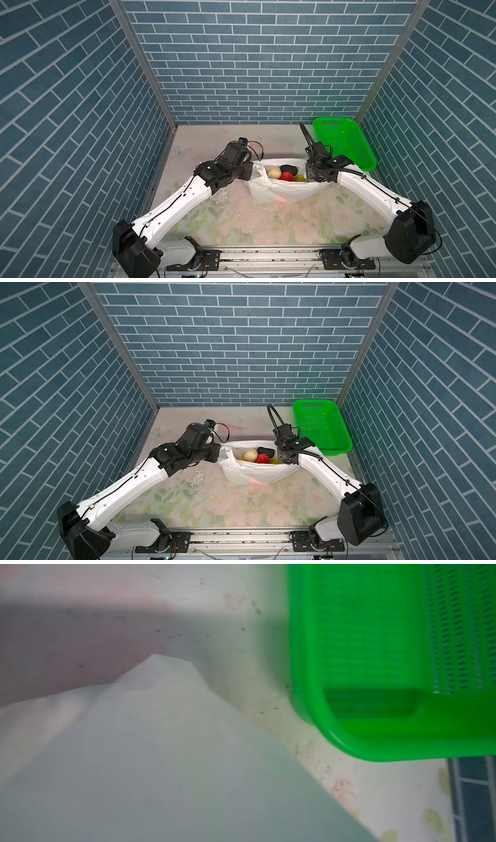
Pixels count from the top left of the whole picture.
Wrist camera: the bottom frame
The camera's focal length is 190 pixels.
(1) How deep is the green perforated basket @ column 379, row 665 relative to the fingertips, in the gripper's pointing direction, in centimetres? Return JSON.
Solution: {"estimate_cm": 21.2}
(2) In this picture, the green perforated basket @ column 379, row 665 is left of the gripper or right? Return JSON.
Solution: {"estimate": "right"}
